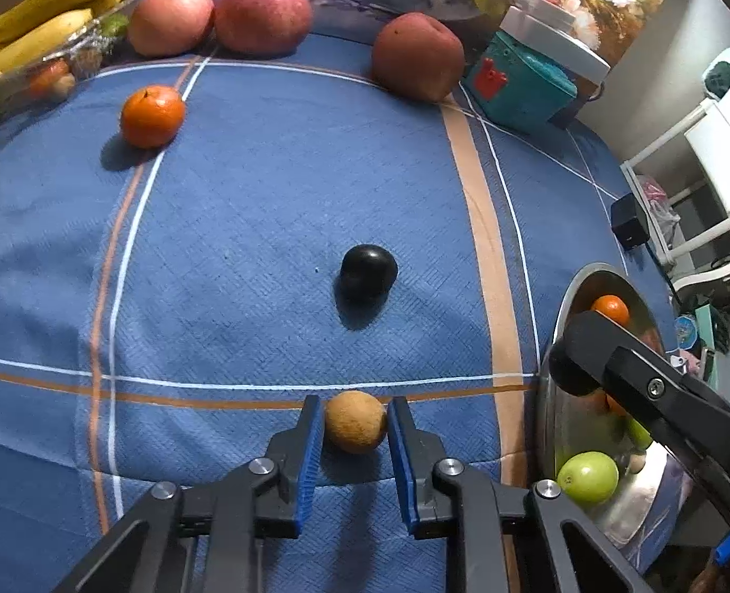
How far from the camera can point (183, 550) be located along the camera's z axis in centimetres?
4.9

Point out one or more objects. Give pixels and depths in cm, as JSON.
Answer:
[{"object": "bowl", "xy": [570, 298], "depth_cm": 16.8}, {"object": "small round brown fruit", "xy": [356, 422], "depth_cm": 11.7}]

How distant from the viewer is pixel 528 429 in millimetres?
166

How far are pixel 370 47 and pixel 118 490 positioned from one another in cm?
38.0

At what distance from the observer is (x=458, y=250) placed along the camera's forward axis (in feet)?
0.613

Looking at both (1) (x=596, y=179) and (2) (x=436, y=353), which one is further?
(1) (x=596, y=179)

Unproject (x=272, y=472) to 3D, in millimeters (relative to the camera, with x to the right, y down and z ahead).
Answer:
(-24, 45, 72)

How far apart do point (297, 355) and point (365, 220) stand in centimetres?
8.1

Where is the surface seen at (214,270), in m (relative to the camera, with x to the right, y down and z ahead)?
(-0.068, -0.013, 0.136)

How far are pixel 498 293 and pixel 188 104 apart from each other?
23.2 centimetres

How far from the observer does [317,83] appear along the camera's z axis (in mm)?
201

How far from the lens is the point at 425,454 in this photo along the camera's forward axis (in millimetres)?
85

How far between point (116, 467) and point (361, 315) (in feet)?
0.441

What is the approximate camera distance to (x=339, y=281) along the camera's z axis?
15.5cm

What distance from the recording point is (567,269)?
0.747ft

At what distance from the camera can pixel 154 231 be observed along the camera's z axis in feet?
0.432

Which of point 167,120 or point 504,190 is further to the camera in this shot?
point 504,190

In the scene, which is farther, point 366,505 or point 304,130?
point 304,130
